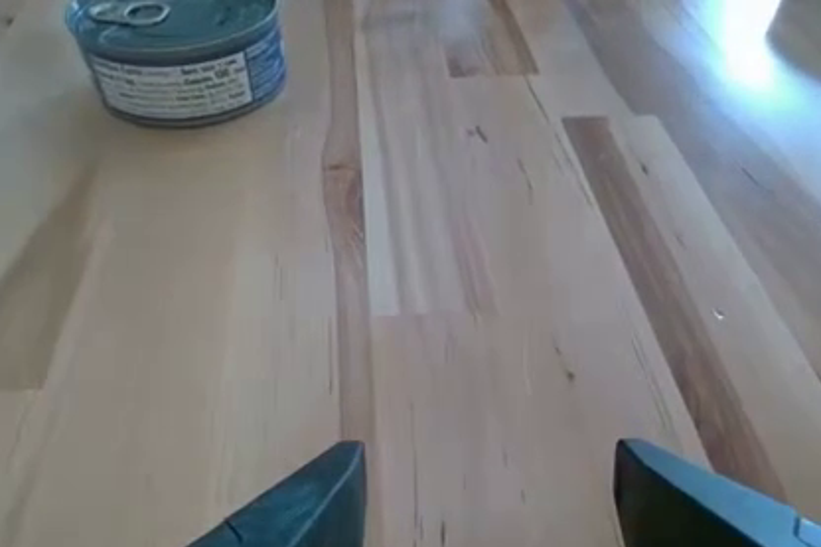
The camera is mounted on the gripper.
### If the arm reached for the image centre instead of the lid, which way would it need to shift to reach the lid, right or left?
left

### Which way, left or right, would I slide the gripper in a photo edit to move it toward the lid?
left

